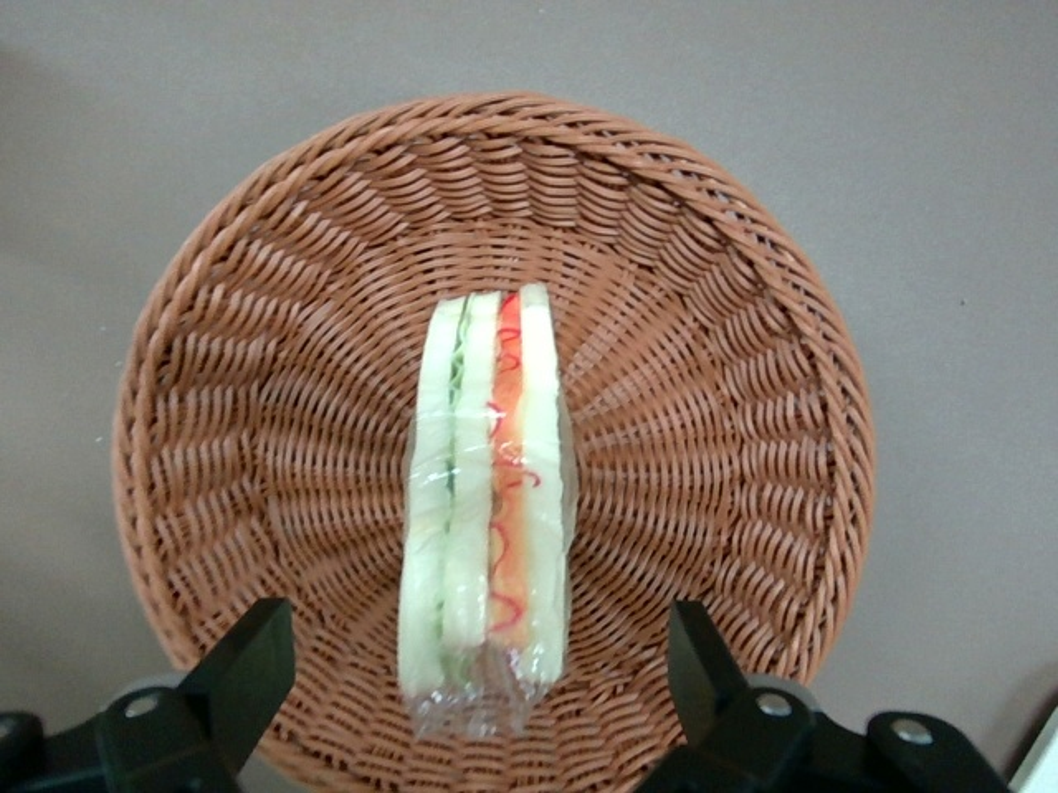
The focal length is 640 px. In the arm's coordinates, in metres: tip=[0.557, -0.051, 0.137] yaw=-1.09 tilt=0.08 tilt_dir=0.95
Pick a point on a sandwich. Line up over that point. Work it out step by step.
Sandwich: at (486, 494)
Going straight down, the gripper lands at: (492, 584)
Offset right in the picture: about -0.002 m
Offset up in the picture: about 0.024 m
Picture right, in the arm's axes = (cos(yaw), sin(yaw)) = (cos(-1.09), sin(-1.09)) = (0.462, -0.887)
Picture up, in the arm's axes = (-sin(yaw), cos(yaw)) = (0.887, 0.462)
Move = offset right * picture right + offset up * picture up = -0.002 * (0.462, -0.887) + 0.024 * (0.887, 0.462) = (0.020, 0.013) m
New position = tip + move = (0.557, -0.051) + (0.020, 0.013) = (0.577, -0.038) m
Distance to move = sqrt(0.020^2 + 0.013^2) = 0.024 m
Lined up already (within 0.02 m)? 0.024 >= 0.02, so no
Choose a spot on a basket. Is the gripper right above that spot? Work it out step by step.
Basket: at (713, 415)
Going straight down, the gripper lands at: (492, 584)
Offset right in the picture: about 0.086 m
Offset up in the picture: about 0.036 m
Picture right, in the arm's axes = (cos(yaw), sin(yaw)) = (cos(-1.09), sin(-1.09)) = (0.462, -0.887)
Picture up, in the arm's axes = (-sin(yaw), cos(yaw)) = (0.887, 0.462)
Move = offset right * picture right + offset up * picture up = 0.086 * (0.462, -0.887) + 0.036 * (0.887, 0.462) = (0.072, -0.060) m
New position = tip + move = (0.557, -0.051) + (0.072, -0.060) = (0.629, -0.111) m
Distance to move = sqrt(0.072^2 + (-0.060)^2) = 0.094 m
Lined up (within 0.02 m)? 0.094 >= 0.02, so no
